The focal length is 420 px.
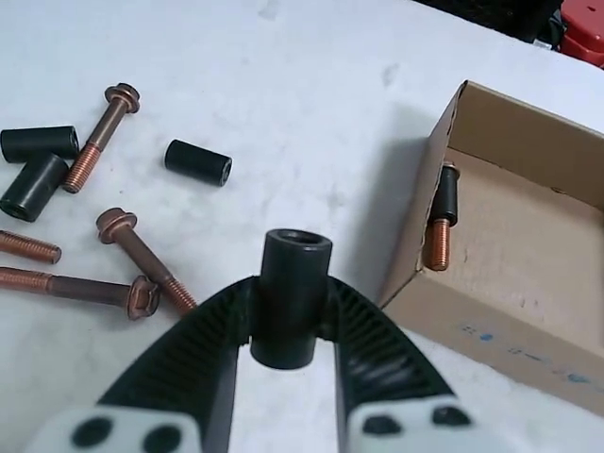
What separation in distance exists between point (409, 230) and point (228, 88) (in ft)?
0.52

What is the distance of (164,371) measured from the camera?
89 millimetres

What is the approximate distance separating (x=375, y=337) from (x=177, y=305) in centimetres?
12.3

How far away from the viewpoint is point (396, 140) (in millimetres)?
289

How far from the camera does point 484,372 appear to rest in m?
0.21

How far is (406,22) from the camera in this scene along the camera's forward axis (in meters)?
0.37

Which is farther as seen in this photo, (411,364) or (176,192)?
(176,192)

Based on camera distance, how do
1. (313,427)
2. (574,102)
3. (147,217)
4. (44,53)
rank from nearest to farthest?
1. (313,427)
2. (147,217)
3. (44,53)
4. (574,102)

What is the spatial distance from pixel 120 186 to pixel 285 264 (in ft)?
0.52

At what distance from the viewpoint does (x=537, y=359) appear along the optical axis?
19.4 centimetres

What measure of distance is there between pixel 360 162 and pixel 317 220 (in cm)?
5.5

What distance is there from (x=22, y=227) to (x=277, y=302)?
167mm

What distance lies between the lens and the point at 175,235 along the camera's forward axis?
0.22m

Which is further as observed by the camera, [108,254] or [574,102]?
[574,102]

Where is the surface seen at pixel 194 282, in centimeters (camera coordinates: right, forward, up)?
(-5.7, 21.0, -2.8)

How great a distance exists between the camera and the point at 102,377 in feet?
0.59

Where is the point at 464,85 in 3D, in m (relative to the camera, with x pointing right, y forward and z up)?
(0.092, 0.256, 0.085)

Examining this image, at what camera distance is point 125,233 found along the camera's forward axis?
0.674 feet

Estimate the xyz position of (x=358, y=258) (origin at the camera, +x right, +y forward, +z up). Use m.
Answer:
(0.026, 0.235, -0.017)

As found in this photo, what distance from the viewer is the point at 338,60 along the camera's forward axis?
1.066ft

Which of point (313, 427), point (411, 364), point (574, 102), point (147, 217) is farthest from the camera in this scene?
point (574, 102)

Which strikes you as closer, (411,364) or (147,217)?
(411,364)

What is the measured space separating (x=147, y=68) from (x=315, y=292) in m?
0.24
